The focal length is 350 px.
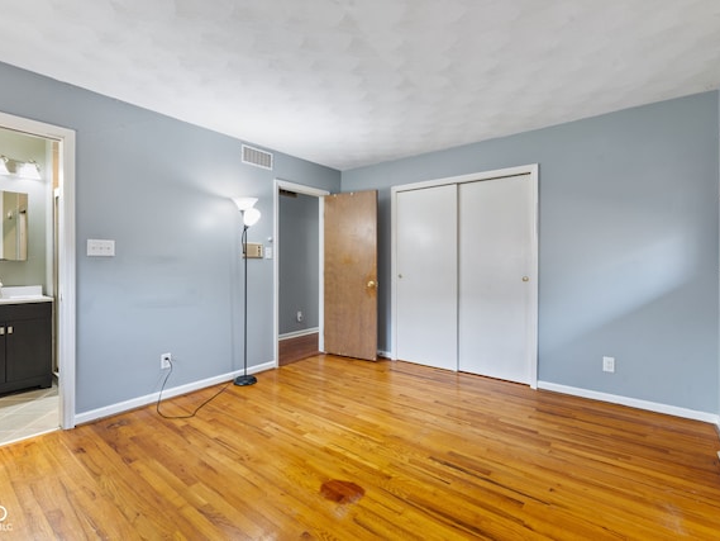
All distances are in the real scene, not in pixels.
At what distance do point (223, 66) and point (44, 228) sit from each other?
2847 mm

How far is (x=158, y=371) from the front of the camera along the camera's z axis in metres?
2.89

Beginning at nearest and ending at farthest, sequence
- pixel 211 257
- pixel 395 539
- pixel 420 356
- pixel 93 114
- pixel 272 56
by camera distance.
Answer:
pixel 395 539 < pixel 272 56 < pixel 93 114 < pixel 211 257 < pixel 420 356

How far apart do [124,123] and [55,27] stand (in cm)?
88

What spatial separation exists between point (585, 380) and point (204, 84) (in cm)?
379

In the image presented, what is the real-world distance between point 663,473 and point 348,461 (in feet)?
5.70

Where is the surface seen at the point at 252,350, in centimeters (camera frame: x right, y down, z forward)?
(-112, 83, 362)

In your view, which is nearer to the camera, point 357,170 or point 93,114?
point 93,114

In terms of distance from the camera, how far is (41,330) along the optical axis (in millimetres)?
3190

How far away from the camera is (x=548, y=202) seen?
316 cm

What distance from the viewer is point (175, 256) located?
300 centimetres

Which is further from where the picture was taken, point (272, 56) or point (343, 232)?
point (343, 232)

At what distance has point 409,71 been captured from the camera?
227 cm

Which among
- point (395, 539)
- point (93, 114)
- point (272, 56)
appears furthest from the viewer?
point (93, 114)

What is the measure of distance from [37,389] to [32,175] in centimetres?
208

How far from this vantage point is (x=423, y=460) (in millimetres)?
2047

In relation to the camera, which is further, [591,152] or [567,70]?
[591,152]

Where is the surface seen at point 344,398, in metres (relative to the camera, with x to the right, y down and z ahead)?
(-0.13, 1.10, 2.99)

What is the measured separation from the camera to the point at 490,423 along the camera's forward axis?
253 centimetres

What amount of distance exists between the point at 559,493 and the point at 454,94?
2564 millimetres

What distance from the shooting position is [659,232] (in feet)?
8.74

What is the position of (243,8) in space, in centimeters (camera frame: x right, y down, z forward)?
(-57, -128, 170)

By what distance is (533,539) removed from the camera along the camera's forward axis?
57.2 inches
